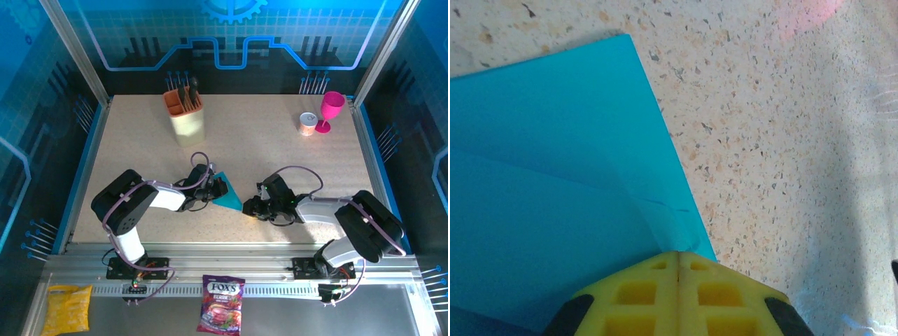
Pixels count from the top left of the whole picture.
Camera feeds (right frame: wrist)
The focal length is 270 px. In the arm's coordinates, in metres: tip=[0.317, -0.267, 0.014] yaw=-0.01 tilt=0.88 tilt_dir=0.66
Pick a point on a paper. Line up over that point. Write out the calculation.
Paper: at (556, 203)
Spot straight below the gripper: (668, 264)
Error right in the picture: about -0.039 m
Error up in the picture: about 0.024 m
Picture right, in the arm's axes = (cos(yaw), sin(yaw)) = (cos(-0.01), sin(-0.01)) = (1.000, -0.010)
Picture up, in the arm's axes = (-sin(yaw), cos(yaw)) = (0.010, 1.000)
Move = error right * picture right + error up * picture up = -0.039 * (1.000, -0.010) + 0.024 * (0.010, 1.000) = (-0.039, 0.024) m
Goal = tip + move = (0.317, -0.267) + (-0.039, 0.024) = (0.278, -0.243) m
Length of the move = sqrt((-0.039)^2 + 0.024^2) = 0.046 m
Lined up before the move (within 0.02 m)? 0.046 >= 0.02, so no
